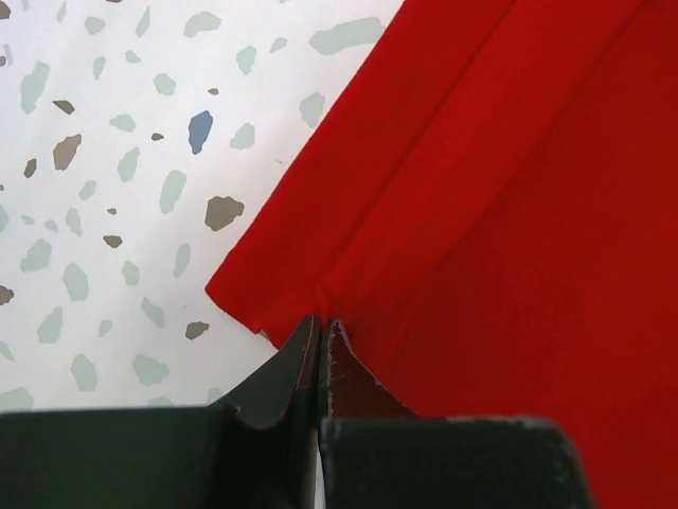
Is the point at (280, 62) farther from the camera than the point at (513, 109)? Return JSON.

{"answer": true}

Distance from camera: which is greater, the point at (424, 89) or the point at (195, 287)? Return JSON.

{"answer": "point at (195, 287)"}

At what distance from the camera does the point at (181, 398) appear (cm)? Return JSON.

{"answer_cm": 19.4}

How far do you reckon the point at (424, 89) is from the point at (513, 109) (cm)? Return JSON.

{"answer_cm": 3.5}

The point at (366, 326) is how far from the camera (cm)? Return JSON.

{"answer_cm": 16.1}

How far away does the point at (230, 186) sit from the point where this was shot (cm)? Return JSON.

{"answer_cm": 18.5}

